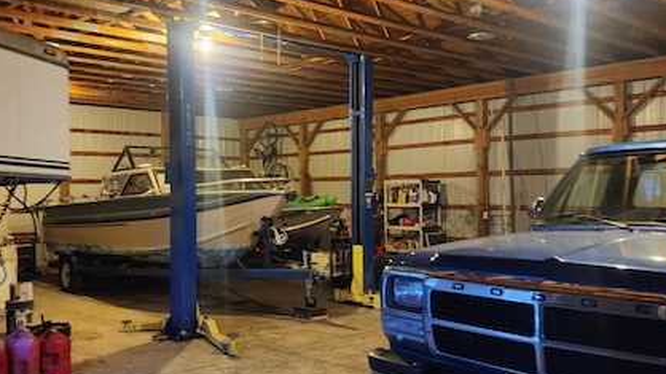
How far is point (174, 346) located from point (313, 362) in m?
1.55

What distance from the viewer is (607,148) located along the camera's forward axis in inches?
157

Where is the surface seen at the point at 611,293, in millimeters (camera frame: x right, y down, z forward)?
(974, 377, 2218)

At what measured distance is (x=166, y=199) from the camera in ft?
29.5

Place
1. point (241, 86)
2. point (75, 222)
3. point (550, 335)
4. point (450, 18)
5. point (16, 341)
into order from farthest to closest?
point (241, 86) > point (75, 222) > point (450, 18) > point (16, 341) > point (550, 335)

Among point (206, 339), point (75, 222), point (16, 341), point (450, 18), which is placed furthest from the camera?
point (75, 222)

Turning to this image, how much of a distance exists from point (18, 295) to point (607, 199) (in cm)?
527

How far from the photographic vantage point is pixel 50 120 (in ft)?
16.5

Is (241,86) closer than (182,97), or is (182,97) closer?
(182,97)

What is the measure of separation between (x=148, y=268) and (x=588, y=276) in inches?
313

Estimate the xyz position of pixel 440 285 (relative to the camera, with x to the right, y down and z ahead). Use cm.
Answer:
(47, 44, 275)

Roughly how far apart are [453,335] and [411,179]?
12038mm

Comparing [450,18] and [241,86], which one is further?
[241,86]

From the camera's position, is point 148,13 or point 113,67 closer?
point 148,13

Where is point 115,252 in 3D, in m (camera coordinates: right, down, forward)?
(-3.43, 1.03, 9.56)

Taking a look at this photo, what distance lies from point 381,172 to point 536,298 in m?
12.9

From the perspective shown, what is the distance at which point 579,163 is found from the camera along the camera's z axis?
4.07 meters

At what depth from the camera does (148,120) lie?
16335 millimetres

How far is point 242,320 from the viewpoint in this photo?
7.49 metres

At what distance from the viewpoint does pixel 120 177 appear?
411 inches

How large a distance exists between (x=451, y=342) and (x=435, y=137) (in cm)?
1169

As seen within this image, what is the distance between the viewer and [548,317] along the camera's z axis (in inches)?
93.4

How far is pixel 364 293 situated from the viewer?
27.6 ft
